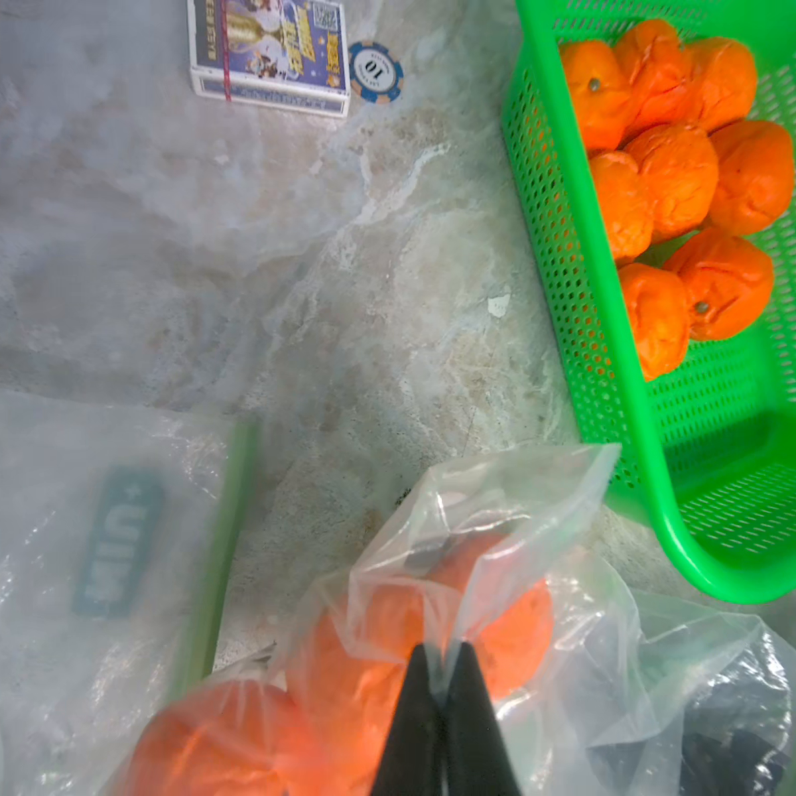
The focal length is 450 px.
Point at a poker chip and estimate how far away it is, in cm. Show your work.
Pixel: (374, 67)
Edges: (375, 42), (378, 103)
Apparent size = √((378 − 375)² + (103 − 42)²) = 61 px
Real size ≈ 4.2 cm
Distance = focal length × real size ÷ apparent size = 450 × 4.2 ÷ 61 = 31.0 cm
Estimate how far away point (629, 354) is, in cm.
22.3
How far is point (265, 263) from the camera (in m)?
0.265
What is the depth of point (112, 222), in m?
0.241
